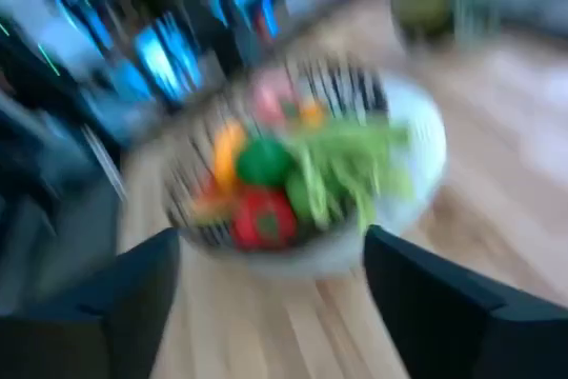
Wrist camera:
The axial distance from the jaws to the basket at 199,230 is 33.1cm.
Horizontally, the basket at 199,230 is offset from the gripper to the left.
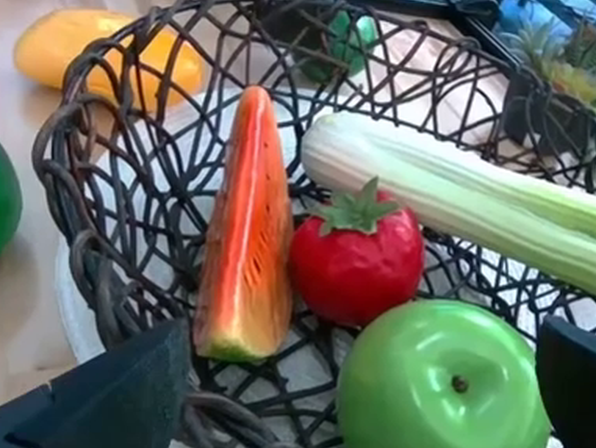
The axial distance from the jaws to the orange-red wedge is 10.8cm.
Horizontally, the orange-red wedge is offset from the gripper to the left.
